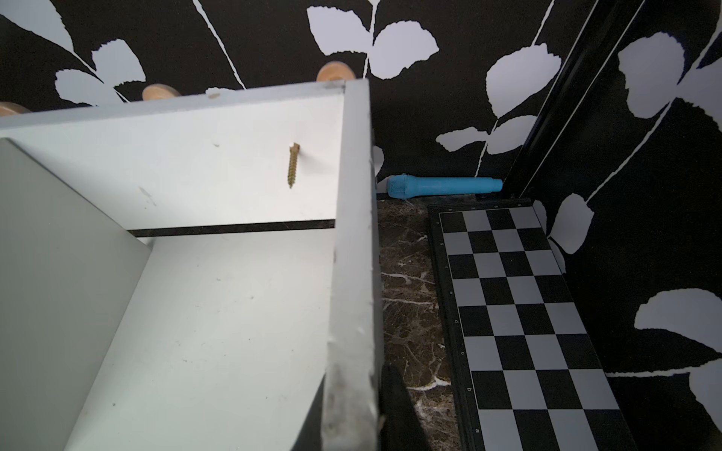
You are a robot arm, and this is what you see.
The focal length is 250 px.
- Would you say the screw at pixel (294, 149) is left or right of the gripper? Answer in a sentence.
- The screw at pixel (294, 149) lies to the gripper's left.
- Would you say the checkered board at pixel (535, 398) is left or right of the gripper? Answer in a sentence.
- The checkered board lies to the gripper's right.
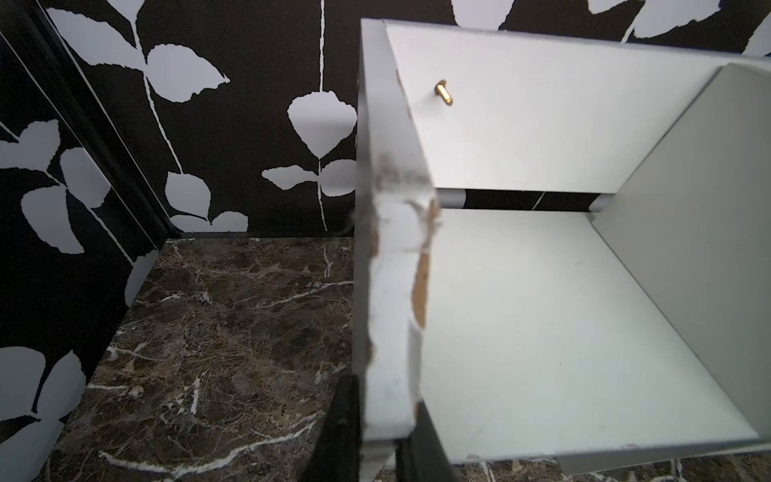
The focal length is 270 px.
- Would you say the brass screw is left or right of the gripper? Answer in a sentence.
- The brass screw lies to the gripper's right.
